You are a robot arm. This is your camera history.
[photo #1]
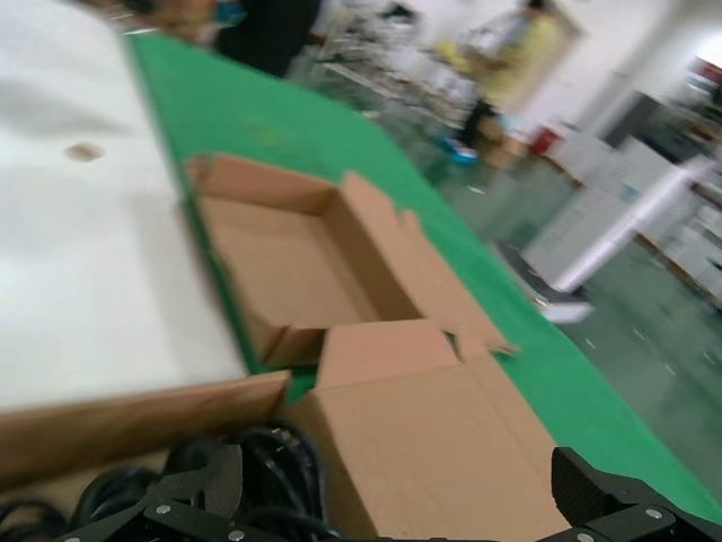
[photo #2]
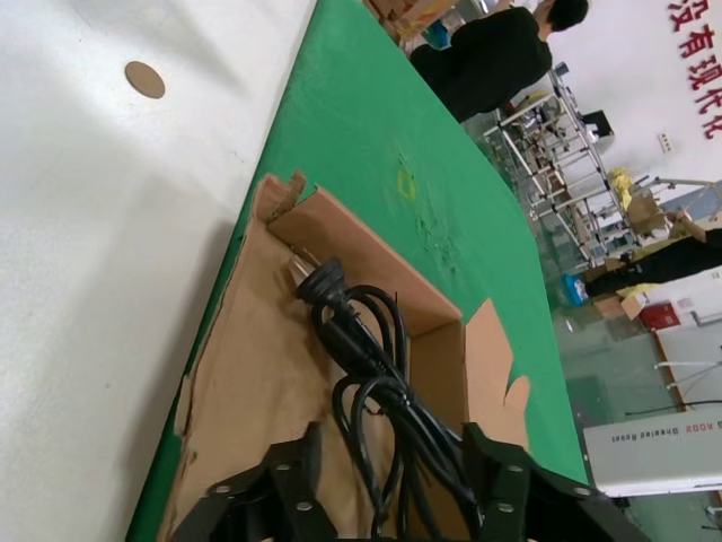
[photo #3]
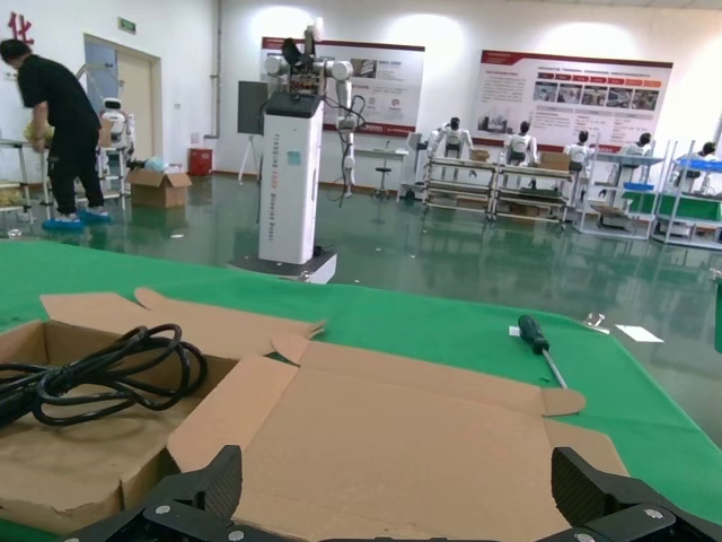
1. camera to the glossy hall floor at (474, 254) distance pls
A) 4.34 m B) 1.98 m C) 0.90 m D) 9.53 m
A
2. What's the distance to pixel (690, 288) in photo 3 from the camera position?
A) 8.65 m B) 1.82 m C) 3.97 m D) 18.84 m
C
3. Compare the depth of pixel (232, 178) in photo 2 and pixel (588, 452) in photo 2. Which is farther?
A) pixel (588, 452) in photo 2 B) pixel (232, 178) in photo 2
A
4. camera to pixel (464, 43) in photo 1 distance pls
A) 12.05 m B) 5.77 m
B
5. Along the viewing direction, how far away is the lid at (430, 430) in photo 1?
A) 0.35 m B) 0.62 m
A
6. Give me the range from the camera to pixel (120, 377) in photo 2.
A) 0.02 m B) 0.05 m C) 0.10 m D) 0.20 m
D
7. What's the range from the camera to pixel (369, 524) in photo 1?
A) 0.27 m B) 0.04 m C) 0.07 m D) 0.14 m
A
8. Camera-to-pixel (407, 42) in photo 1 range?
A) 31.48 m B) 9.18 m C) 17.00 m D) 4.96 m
D
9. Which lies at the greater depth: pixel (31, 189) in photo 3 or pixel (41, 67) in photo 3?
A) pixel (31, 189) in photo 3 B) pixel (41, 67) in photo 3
A
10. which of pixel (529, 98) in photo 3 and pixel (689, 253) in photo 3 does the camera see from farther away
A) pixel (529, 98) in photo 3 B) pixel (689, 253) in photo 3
A
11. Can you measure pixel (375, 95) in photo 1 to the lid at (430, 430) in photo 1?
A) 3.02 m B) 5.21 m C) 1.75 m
B
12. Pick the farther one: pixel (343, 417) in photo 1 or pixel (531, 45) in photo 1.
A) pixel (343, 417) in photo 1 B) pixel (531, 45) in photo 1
B
